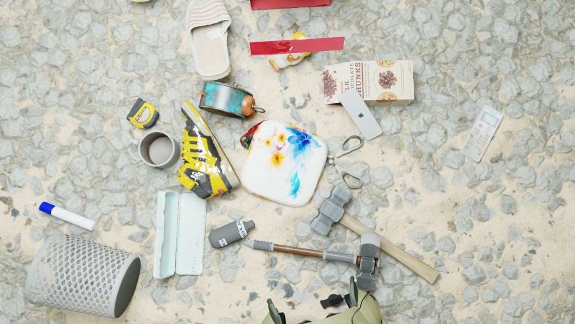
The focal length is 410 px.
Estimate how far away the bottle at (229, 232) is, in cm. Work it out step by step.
Opposite edges: (209, 242), (254, 223)
Physical size parallel to the image plane ~ 11.4 cm
Apparent size = sqrt((254 - 209)**2 + (242 - 223)**2) = 49 px
Distance = focal length * physical size / apparent size = 410 * 11.4 / 49 = 95.4 cm
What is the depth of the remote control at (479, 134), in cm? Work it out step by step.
Opposite edges: (494, 109), (469, 157)
Physical size parallel to the image plane ~ 13.5 cm
Apparent size = sqrt((494 - 469)**2 + (157 - 109)**2) = 54 px
Distance = focal length * physical size / apparent size = 410 * 13.5 / 54 = 102.5 cm
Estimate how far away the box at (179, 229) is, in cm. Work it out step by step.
Opposite edges: (184, 192), (179, 275)
Physical size parallel to the image plane ~ 19.3 cm
Apparent size = sqrt((184 - 179)**2 + (275 - 192)**2) = 83 px
Distance = focal length * physical size / apparent size = 410 * 19.3 / 83 = 95.3 cm
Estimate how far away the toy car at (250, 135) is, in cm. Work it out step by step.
Opposite edges: (263, 120), (246, 148)
Physical size parallel to the image plane ~ 8.0 cm
Apparent size = sqrt((263 - 246)**2 + (148 - 120)**2) = 33 px
Distance = focal length * physical size / apparent size = 410 * 8.0 / 33 = 99.4 cm
